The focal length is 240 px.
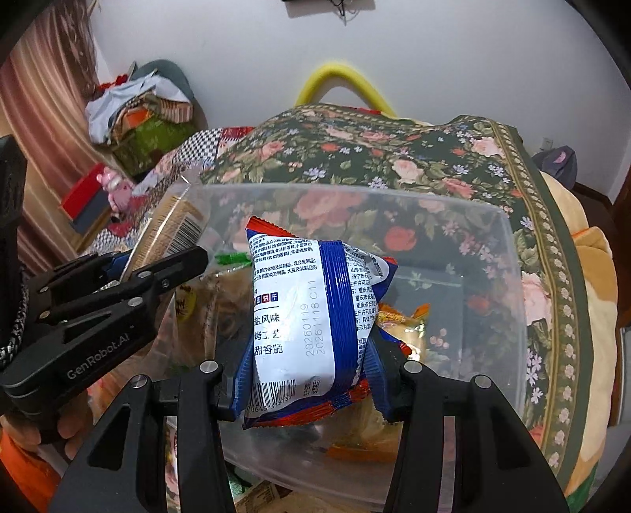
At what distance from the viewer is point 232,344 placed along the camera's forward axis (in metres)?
0.090

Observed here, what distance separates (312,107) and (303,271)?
559mm

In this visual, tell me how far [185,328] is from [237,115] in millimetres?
1522

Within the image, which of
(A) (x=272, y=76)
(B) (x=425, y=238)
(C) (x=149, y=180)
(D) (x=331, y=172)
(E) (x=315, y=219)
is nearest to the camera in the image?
(B) (x=425, y=238)

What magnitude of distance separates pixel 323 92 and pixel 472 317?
130.8cm

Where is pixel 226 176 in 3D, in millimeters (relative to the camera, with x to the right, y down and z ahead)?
(-117, -121, 319)

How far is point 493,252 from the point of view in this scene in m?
0.108

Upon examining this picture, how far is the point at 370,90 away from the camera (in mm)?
980

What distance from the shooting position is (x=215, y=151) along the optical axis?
2.444ft

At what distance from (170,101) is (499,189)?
1.538 m

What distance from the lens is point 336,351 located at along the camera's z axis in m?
0.092

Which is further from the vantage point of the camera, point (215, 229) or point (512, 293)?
point (215, 229)

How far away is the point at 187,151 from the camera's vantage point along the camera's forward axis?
77.1cm

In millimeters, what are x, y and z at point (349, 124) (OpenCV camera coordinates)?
(86, -287, 448)

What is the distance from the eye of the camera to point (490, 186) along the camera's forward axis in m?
0.239

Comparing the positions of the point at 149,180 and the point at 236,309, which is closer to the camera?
the point at 236,309

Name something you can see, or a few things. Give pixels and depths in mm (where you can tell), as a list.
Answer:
- biscuit roll [174,229]: 131 mm
- clear plastic box [509,300]

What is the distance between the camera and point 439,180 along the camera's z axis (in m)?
0.259
